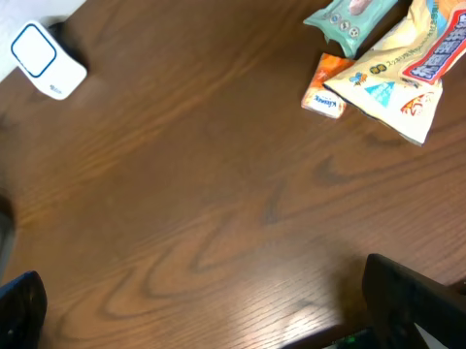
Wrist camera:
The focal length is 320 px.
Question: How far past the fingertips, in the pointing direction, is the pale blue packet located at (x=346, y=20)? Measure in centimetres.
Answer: 38.1

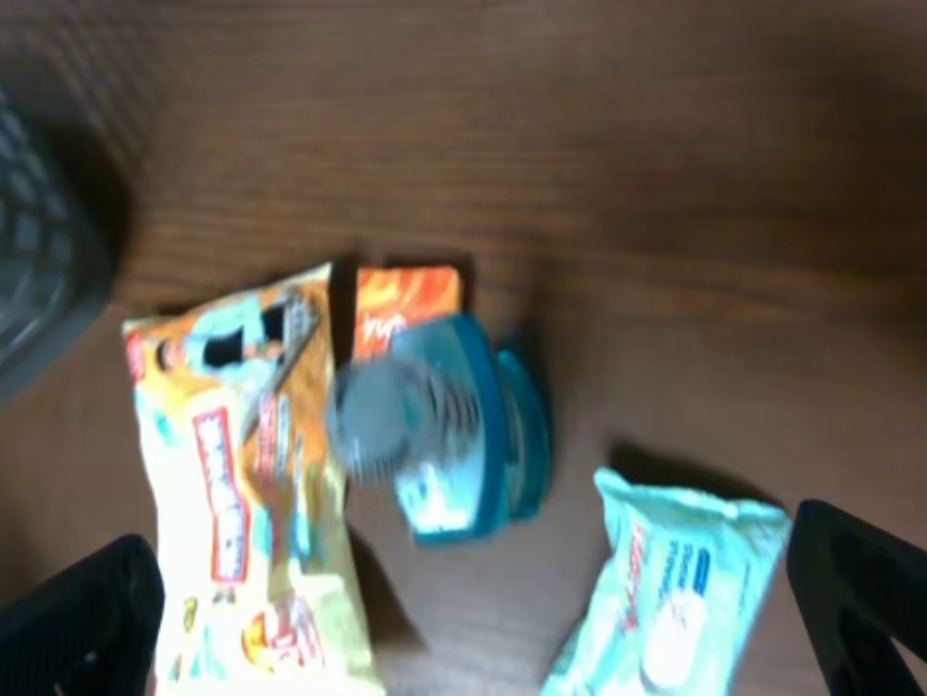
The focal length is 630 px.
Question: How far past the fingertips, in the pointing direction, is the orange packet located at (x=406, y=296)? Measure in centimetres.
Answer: 21.5

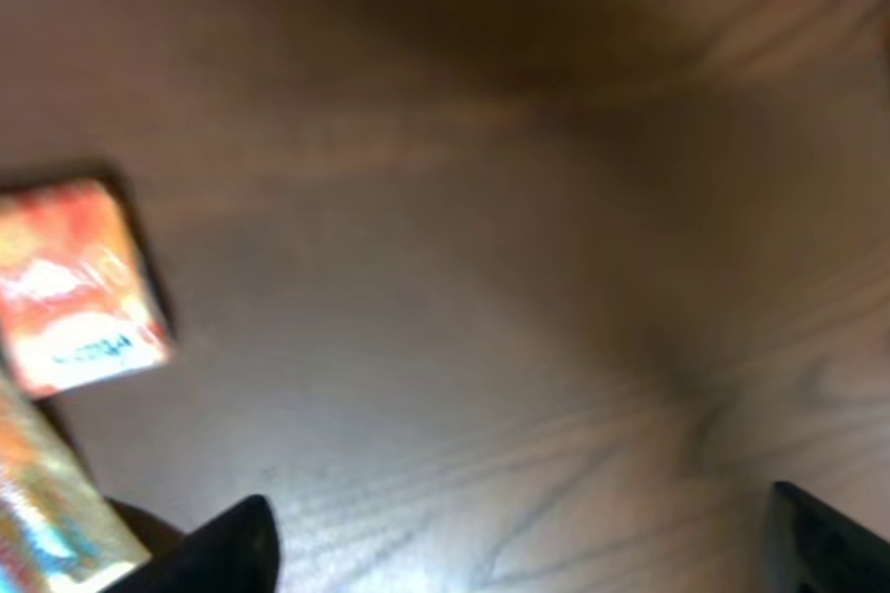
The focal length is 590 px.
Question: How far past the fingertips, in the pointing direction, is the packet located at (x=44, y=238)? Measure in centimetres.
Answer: 14.3

